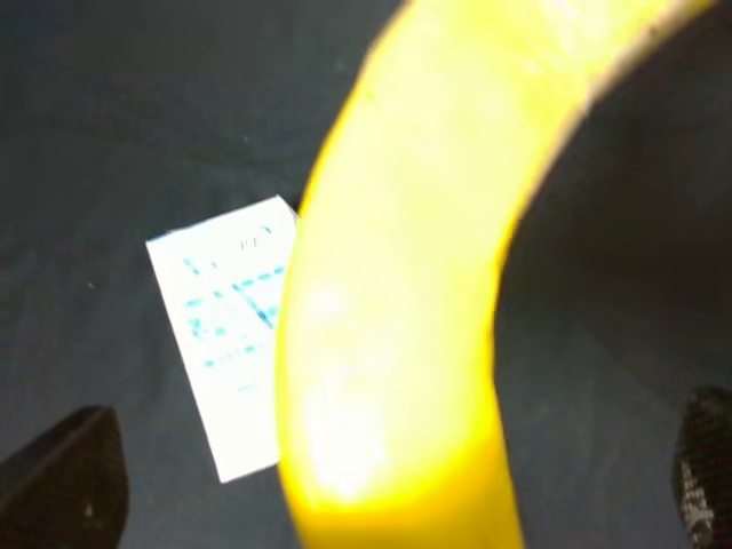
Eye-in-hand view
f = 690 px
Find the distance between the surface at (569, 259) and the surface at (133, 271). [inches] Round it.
8 inches
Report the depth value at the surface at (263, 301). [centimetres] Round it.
29 centimetres
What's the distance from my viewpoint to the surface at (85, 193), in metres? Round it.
0.34 metres
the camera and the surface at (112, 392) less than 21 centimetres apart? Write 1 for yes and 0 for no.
0
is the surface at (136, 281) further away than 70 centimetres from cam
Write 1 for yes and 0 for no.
0
